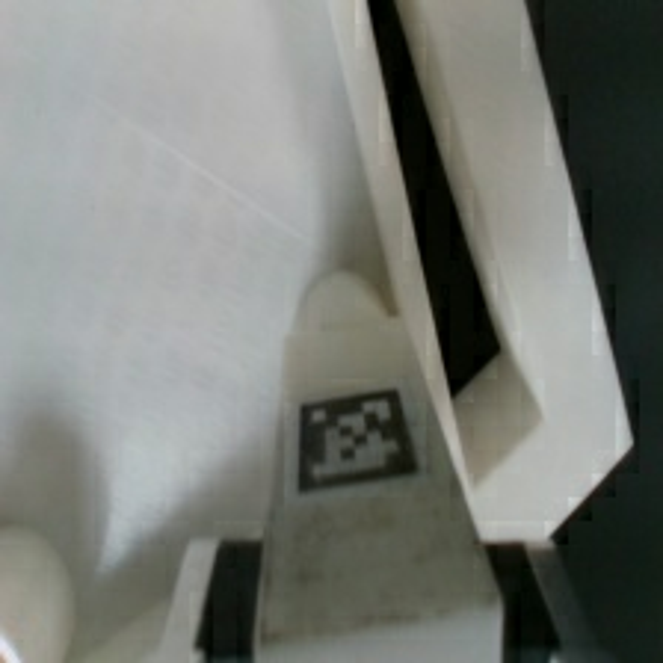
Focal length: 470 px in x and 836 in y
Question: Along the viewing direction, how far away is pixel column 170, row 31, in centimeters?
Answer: 12.6 cm.

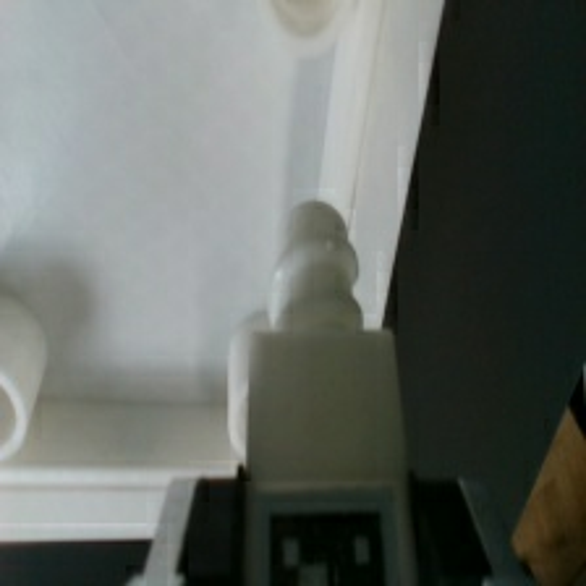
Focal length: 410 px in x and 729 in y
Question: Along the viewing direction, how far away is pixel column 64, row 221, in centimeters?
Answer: 17.0 cm.

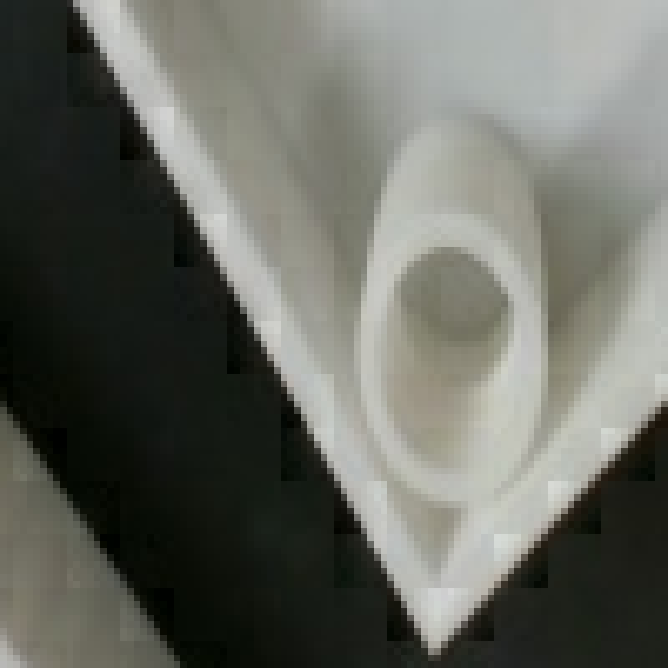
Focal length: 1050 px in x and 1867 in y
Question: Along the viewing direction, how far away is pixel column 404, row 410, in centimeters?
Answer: 18.6 cm.

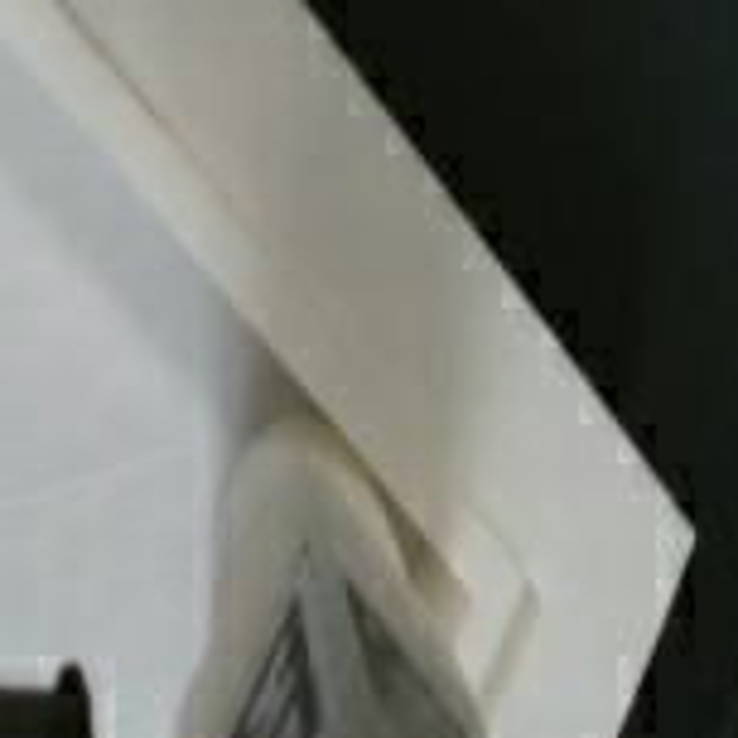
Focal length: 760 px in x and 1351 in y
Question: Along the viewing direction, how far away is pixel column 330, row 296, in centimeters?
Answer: 11.1 cm.

